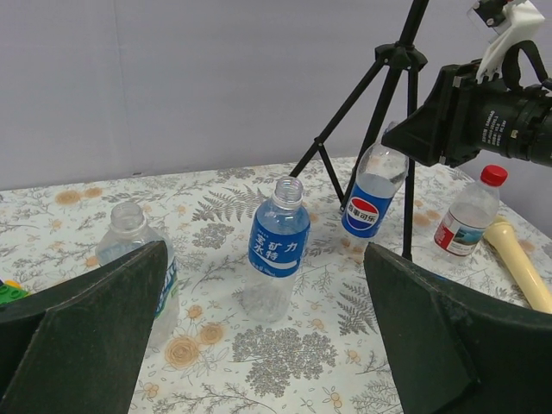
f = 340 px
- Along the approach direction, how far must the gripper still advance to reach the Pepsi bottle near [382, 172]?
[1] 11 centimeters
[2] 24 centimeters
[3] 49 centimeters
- [2]
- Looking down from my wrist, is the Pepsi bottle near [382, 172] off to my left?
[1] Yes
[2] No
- [2]
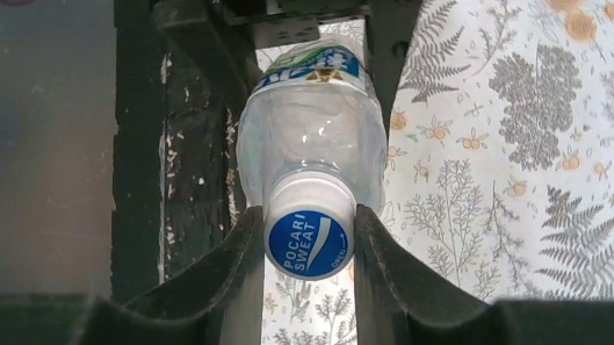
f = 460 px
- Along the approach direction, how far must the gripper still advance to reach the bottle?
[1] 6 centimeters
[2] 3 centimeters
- [2]
